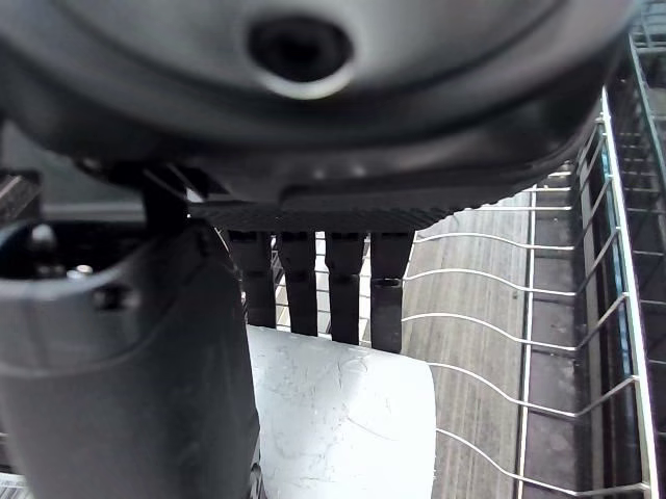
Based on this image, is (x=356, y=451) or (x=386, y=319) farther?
(x=386, y=319)

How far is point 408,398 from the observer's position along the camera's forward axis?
0.339ft

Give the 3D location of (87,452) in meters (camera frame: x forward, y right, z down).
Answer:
(0.045, -0.035, 0.028)

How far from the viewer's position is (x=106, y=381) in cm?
4.3

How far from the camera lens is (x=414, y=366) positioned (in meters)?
0.11

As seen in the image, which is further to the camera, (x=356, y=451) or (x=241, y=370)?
(x=356, y=451)

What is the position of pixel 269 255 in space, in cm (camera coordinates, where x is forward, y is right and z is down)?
(12.2, -2.5, -0.2)

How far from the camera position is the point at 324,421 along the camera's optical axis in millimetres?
99

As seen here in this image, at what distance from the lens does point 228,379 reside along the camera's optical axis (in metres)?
0.06

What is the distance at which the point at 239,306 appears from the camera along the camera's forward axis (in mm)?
67

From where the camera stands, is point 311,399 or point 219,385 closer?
point 219,385

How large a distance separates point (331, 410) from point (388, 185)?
7.5 centimetres

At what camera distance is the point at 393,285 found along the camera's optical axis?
123mm

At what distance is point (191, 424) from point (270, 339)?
2.31 inches

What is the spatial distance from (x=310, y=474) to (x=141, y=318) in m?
0.07

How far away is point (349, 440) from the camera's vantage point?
0.315 ft
